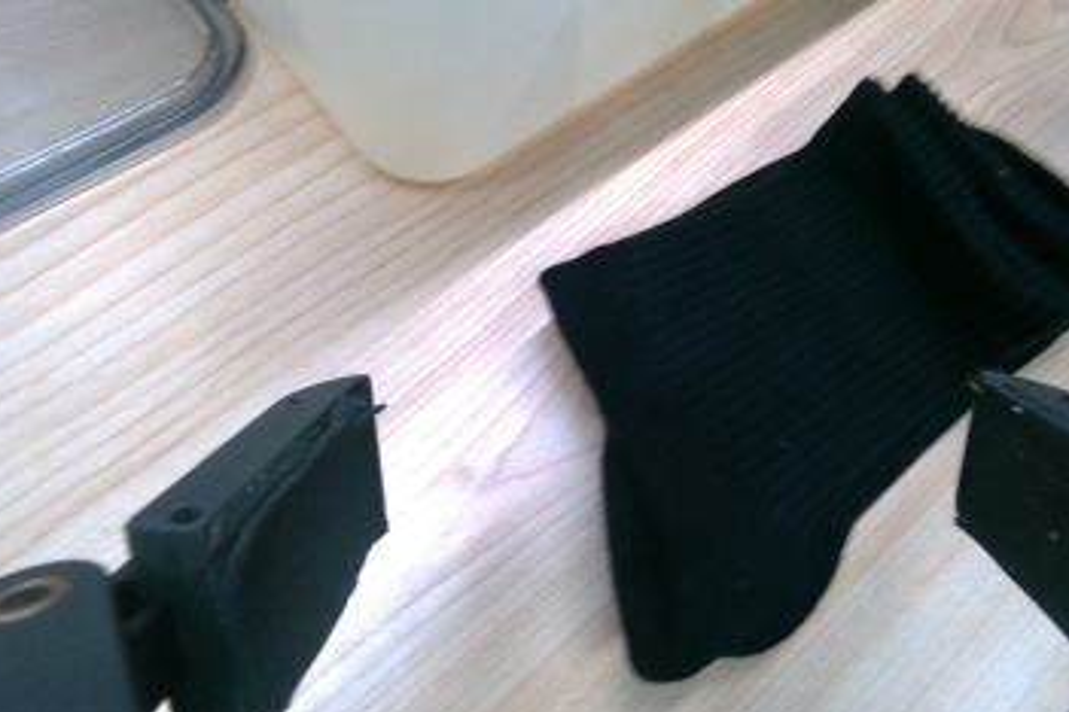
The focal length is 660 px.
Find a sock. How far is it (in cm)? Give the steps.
Pixel: (784, 327)
Opposite edges: (648, 232), (898, 473)
Size in the image = √((898 - 648)² + (473 - 232)²) = 347 px
Real size ≈ 9.0 cm
Depth = focal length × real size / size in the image = 660 × 9.0 / 347 = 17.1 cm
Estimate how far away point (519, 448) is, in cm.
16.6
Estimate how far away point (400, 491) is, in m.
0.160
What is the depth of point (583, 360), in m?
0.168
